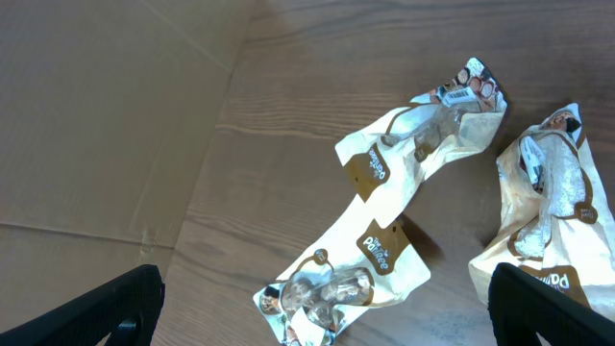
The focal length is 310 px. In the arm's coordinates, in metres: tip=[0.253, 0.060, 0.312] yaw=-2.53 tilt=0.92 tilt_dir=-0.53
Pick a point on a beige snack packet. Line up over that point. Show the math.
Beige snack packet: at (436, 131)
Going straight down, the gripper lands at: (441, 286)
Gap right in the image ≈ 0.021 m
Gap up in the image ≈ 0.183 m
Image right, in the arm's axes = (cos(yaw), sin(yaw)) = (cos(-2.53), sin(-2.53)) = (-0.819, -0.574)
Image up, in the arm's axes = (-sin(yaw), cos(yaw)) = (0.574, -0.819)
Move = gap right × image right + gap up × image up = 0.021 × (-0.819, -0.574) + 0.183 × (0.574, -0.819) = (0.088, -0.162) m
Target = tip + move = (0.253, 0.060) + (0.088, -0.162) = (0.341, -0.102) m
Length of the move = √(0.088² + (-0.162)²) = 0.184 m
Lined up to begin with (within 0.02 m)? 0.184 ≥ 0.02, so no
